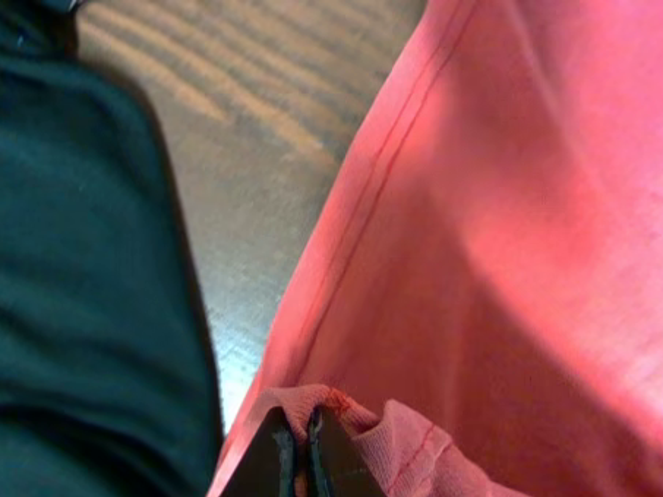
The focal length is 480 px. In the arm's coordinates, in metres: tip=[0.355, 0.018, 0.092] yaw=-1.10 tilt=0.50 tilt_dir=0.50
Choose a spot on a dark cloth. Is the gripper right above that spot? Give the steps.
Dark cloth: pixel (27, 410)
Going straight down, the gripper lands at: (302, 358)
Gap right in the picture ~ -0.114 m
Gap up in the picture ~ -0.024 m
Picture right, in the arm's axes = (cos(yaw), sin(yaw)) = (cos(-1.10), sin(-1.10)) = (0.454, -0.891)
Picture up, in the arm's axes = (-sin(yaw), cos(yaw)) = (0.891, 0.454)
Move = gap right * picture right + gap up * picture up = -0.114 * (0.454, -0.891) + (-0.024) * (0.891, 0.454) = (-0.073, 0.091) m
Target = tip + move = (0.355, 0.018) + (-0.073, 0.091) = (0.282, 0.109) m
Distance to move = sqrt((-0.073)**2 + 0.091**2) = 0.117 m
Lined up (within 0.02 m)? 0.117 >= 0.02, so no
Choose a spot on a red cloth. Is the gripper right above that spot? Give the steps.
Red cloth: pixel (527, 291)
Going straight down, the gripper lands at: (302, 358)
Gap right in the picture ~ 0.089 m
Gap up in the picture ~ 0.027 m
Picture right, in the arm's axes = (cos(yaw), sin(yaw)) = (cos(-1.10), sin(-1.10)) = (0.454, -0.891)
Picture up, in the arm's axes = (-sin(yaw), cos(yaw)) = (0.891, 0.454)
Move = gap right * picture right + gap up * picture up = 0.089 * (0.454, -0.891) + 0.027 * (0.891, 0.454) = (0.064, -0.067) m
Target = tip + move = (0.355, 0.018) + (0.064, -0.067) = (0.419, -0.049) m
Distance to move = sqrt(0.064**2 + (-0.067)**2) = 0.093 m
Lined up (within 0.02 m)? 0.093 >= 0.02, so no
